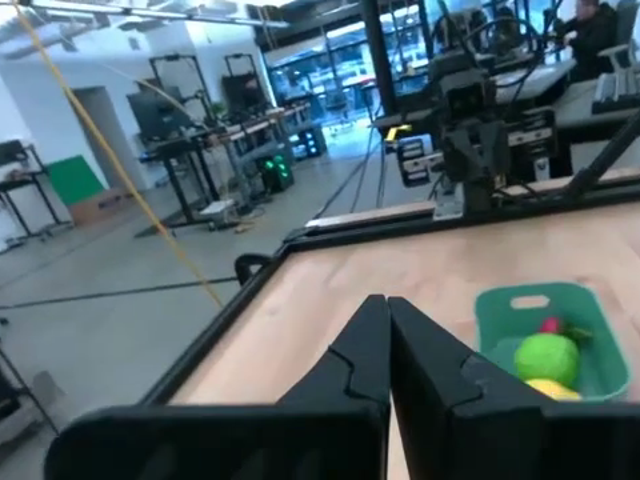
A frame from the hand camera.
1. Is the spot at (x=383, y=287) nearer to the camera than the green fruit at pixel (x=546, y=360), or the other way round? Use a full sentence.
In the comparison between the green fruit at pixel (x=546, y=360) and the spot at (x=383, y=287), the closer to the camera is the green fruit at pixel (x=546, y=360).
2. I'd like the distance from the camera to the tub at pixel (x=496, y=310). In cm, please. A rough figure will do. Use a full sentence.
The distance from the camera to the tub at pixel (x=496, y=310) is 41 cm.
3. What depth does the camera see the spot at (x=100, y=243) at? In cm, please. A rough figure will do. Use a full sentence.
The distance between the lens and the spot at (x=100, y=243) is 545 cm.
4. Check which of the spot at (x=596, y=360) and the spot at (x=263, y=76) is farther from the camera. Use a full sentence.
Between the spot at (x=596, y=360) and the spot at (x=263, y=76), the one lying at greater depth is the spot at (x=263, y=76).
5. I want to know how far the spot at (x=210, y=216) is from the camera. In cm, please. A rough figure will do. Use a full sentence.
Judging by eye, the spot at (x=210, y=216) is 480 cm from the camera.
